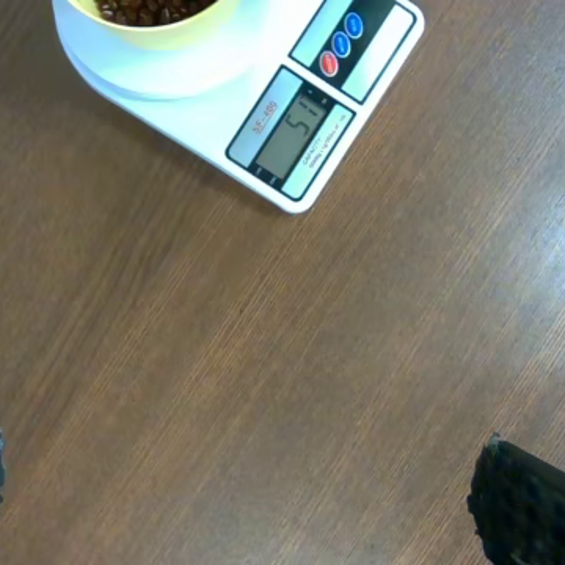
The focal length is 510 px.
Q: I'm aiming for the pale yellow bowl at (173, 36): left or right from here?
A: left
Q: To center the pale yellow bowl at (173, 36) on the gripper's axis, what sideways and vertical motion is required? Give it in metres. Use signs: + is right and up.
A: -0.039, 0.071
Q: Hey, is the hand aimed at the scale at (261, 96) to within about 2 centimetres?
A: no
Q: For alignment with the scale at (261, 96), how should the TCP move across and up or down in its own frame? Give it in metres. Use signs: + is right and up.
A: 0.010, 0.037
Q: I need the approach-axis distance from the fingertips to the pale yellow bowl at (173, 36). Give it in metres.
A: 0.238
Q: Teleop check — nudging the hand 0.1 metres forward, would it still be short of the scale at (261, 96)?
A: yes
